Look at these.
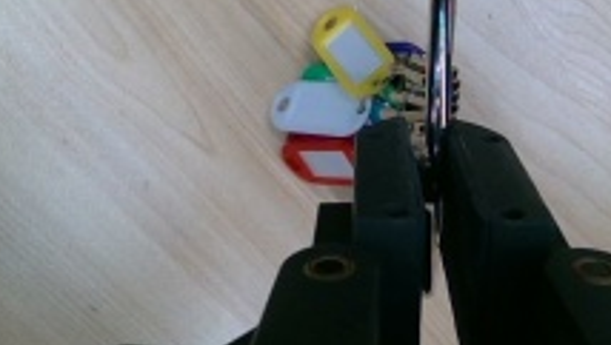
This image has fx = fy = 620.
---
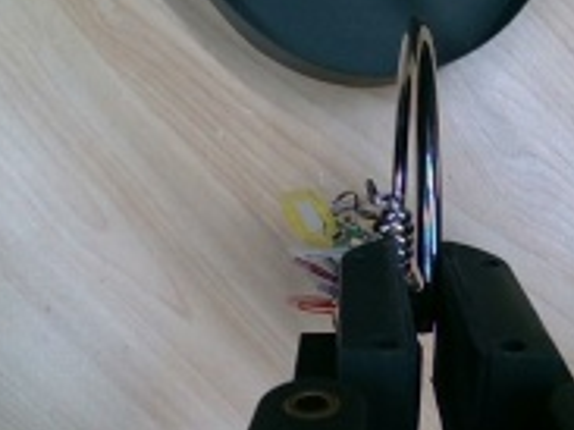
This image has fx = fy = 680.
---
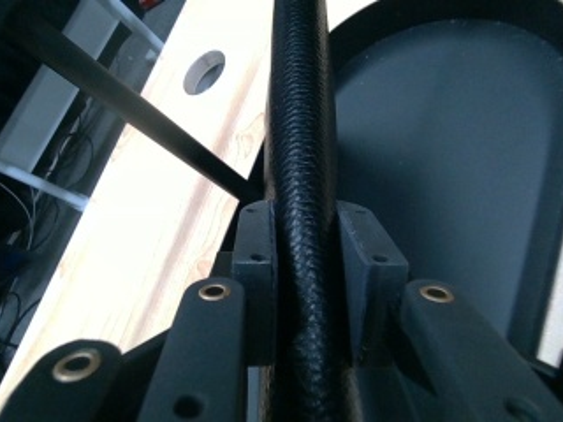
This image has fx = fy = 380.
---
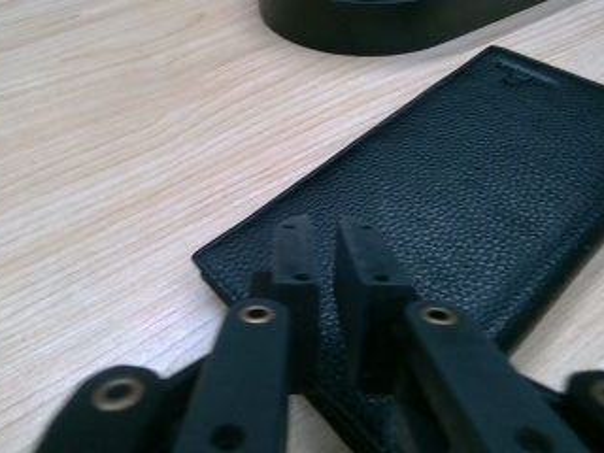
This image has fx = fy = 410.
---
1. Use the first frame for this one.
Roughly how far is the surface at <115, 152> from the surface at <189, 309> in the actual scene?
7.3 centimetres.
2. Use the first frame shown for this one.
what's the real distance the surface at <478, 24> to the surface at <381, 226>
19.8 centimetres.
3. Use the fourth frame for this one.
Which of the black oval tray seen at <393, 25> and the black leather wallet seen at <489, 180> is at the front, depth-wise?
The black leather wallet.
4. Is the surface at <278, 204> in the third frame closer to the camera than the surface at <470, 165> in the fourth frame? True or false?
True.
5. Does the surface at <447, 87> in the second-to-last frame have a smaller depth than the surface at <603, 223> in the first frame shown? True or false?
True.
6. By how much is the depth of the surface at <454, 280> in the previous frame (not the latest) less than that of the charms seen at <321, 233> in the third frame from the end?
11.6 centimetres.
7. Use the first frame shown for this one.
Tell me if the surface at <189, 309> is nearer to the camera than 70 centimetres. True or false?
True.
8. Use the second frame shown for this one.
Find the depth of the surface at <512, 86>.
30.2 centimetres.
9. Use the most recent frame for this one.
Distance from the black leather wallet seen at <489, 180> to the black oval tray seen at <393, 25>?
11.9 centimetres.
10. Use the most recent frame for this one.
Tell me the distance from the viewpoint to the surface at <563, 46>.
24.3 centimetres.
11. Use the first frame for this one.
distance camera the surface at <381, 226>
8.2 centimetres.
